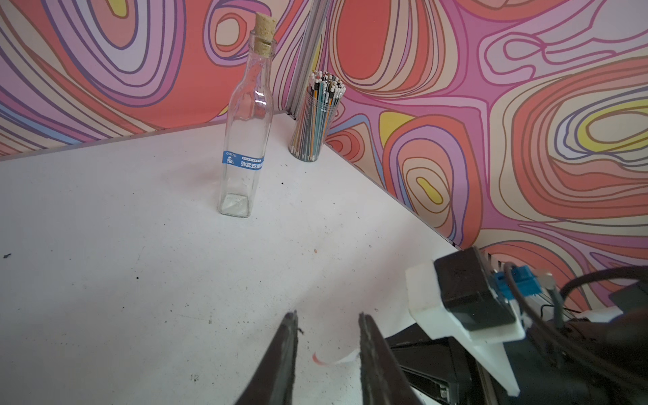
The estimated width of the pencil cup is 8 cm.
Along its longest axis, the pencil cup measures 15 cm.
The pencil cup at (318, 110) and the cork at (266, 23) are 27 cm apart.
Depth-wise, of the cork at (266, 23) and the blue label, the nearer is the cork.
